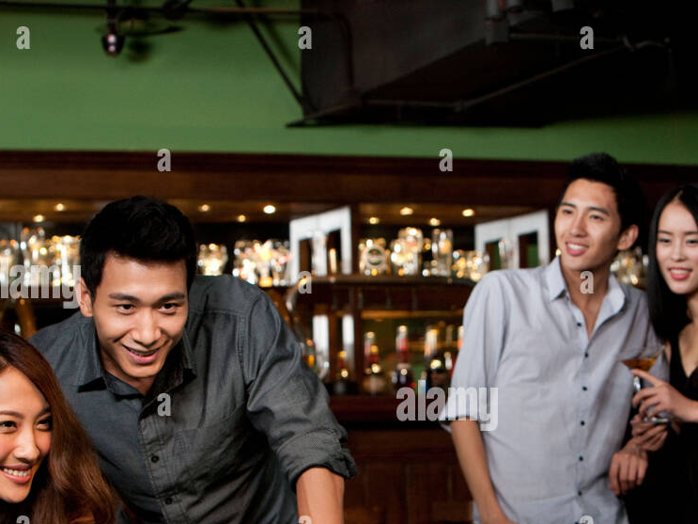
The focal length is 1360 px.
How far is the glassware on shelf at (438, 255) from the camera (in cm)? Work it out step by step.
Edge pixels: (439, 228), (436, 276)
Actual size ≈ 25.4 cm
Size in the image = √((439 - 436)² + (276 - 228)²) = 48 px
Distance from the camera = focal length · actual size / size in the image = 1360 · 25.4 / 48 = 719.7 cm
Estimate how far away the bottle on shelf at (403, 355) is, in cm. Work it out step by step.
Edge pixels: (398, 325), (406, 386)
Actual size ≈ 32.8 cm
Size in the image = √((406 - 398)² + (386 - 325)²) = 62 px
Distance from the camera = focal length · actual size / size in the image = 1360 · 32.8 / 62 = 719.5 cm
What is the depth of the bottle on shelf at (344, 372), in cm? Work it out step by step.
Edge pixels: (344, 350), (344, 395)
Actual size ≈ 21.7 cm
Size in the image = 395 - 350 = 45 px
Distance from the camera = focal length · actual size / size in the image = 1360 · 21.7 / 45 = 655.8 cm
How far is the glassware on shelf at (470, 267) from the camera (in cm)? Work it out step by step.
Edge pixels: (451, 265), (488, 265)
Actual size ≈ 19.9 cm
Size in the image = 488 - 451 = 37 px
Distance from the camera = focal length · actual size / size in the image = 1360 · 19.9 / 37 = 731.5 cm
